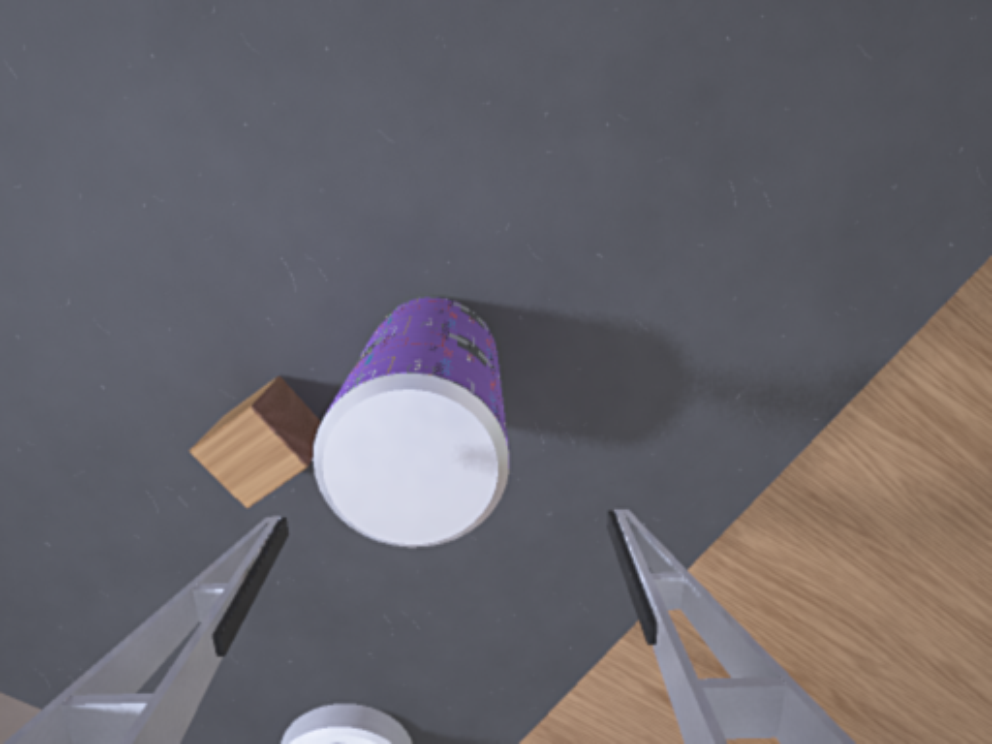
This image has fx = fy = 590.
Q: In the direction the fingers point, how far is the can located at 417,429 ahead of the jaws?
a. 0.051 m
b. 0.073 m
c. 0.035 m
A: a
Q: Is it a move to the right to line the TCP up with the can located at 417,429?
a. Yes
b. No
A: b
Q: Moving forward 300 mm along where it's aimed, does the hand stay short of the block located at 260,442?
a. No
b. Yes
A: a
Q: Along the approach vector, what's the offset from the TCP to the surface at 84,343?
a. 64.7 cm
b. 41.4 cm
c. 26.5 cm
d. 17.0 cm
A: d
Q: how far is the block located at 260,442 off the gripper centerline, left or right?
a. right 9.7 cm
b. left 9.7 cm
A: b
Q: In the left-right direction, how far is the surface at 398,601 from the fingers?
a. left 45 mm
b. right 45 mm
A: a
